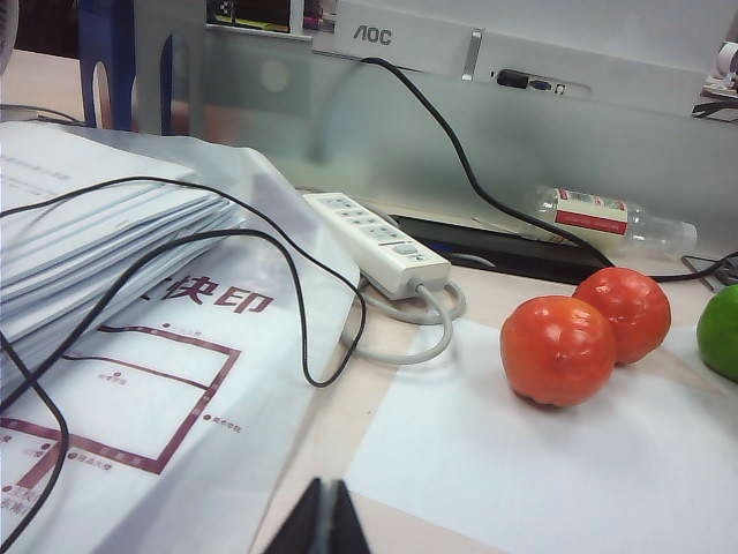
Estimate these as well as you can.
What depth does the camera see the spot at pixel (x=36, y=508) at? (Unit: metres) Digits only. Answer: 0.221
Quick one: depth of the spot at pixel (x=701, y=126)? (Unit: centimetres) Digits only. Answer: 60.7
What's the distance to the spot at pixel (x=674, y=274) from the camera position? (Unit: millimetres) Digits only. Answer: 620
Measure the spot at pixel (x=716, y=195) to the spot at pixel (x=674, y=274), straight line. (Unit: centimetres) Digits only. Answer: 11.7
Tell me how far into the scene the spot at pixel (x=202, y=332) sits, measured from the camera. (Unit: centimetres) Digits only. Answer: 33.8
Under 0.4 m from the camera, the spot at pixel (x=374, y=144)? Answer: no
